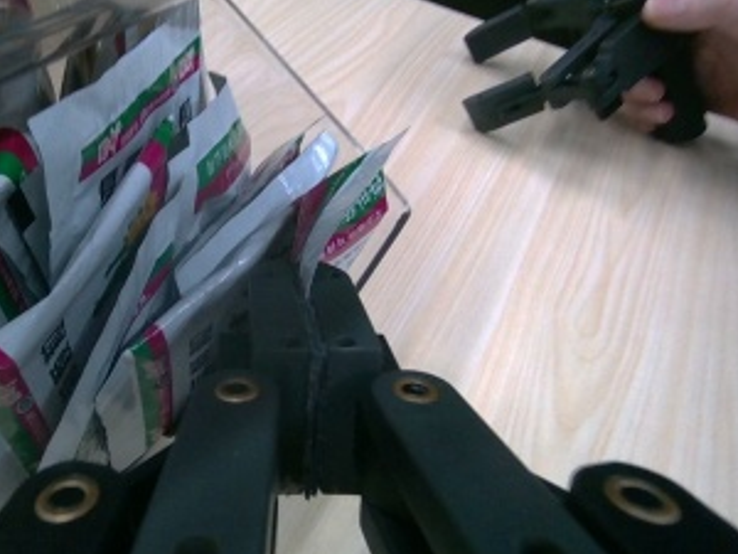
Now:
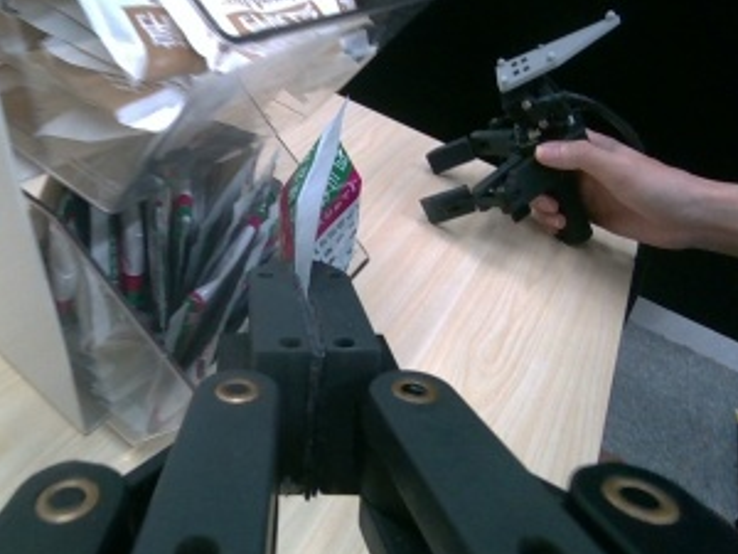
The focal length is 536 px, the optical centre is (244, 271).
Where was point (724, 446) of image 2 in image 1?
out of view
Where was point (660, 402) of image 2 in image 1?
hidden
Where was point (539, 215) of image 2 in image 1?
[632, 107]
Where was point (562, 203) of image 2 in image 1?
[669, 85]
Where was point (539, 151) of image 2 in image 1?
[652, 5]
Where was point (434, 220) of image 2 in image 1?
[483, 127]
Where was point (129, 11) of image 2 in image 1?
out of view
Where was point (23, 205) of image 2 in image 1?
out of view
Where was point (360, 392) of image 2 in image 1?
on the gripper
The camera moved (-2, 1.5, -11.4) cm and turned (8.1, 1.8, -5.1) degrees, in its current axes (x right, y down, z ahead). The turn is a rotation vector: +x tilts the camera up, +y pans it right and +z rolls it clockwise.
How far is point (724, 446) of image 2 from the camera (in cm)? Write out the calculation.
In image 1: out of view, so can't triangulate
Depth ≈ 129.4 cm
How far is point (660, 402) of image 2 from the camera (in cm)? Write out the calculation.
In image 1: hidden, so can't triangulate
Depth ≈ 136.5 cm
